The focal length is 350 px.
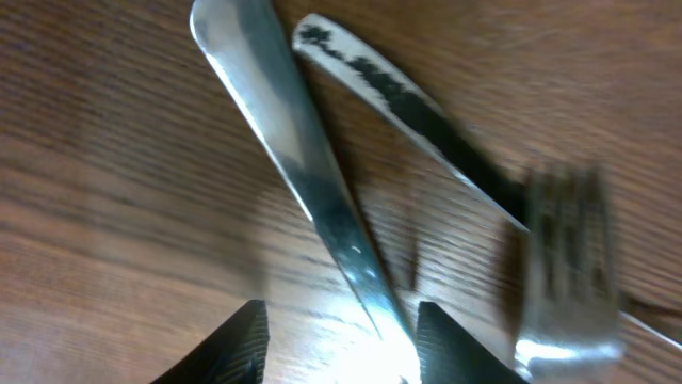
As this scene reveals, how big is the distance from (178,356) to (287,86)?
0.094m

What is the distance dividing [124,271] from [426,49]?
103 mm

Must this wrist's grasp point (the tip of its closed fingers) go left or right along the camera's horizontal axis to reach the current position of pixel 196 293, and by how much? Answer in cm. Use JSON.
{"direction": "left", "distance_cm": 4.3}

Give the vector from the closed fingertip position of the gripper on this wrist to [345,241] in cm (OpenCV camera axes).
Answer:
(0.2, -2.1, 0.3)

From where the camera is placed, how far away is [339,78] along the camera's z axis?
8.3 cm

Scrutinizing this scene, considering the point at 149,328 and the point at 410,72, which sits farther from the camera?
the point at 149,328

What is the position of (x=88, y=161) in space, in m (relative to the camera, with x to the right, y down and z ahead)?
(-0.065, -0.008, 0.090)

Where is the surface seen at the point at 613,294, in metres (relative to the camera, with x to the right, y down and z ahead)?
(0.083, 0.031, 0.103)

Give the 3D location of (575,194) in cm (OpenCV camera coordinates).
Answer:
(6.6, 0.1, 9.5)

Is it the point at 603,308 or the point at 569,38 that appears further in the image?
the point at 603,308

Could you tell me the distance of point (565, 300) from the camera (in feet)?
0.334

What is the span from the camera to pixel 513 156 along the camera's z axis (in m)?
0.091

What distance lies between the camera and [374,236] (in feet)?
0.322

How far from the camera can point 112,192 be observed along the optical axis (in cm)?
9.3

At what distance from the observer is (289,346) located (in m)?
0.112

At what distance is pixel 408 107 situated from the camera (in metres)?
0.086

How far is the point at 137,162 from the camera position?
0.295 ft

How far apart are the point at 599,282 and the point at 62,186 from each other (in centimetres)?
15.4

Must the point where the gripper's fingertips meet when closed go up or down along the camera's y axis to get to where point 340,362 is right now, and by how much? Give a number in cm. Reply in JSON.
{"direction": "down", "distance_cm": 2.2}

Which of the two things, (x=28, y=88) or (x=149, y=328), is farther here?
(x=149, y=328)

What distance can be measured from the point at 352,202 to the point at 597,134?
66mm

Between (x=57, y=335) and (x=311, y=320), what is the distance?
8.1 cm

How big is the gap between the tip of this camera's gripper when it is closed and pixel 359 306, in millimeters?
14

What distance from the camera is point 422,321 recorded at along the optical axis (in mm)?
88

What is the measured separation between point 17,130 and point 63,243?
3.2cm
